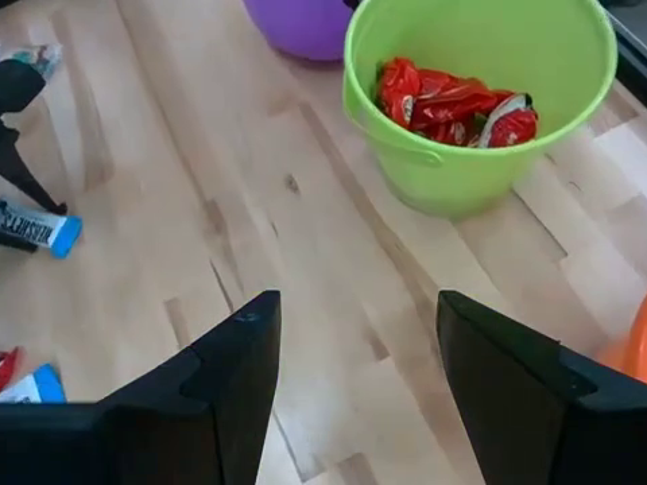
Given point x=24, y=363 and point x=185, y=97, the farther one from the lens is point x=185, y=97.
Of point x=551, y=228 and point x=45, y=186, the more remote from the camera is point x=45, y=186.
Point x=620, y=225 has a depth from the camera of thirty-one centimetres.
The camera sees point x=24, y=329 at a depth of thirty-four centimetres.
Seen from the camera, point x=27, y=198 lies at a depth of thirty-eight centimetres.
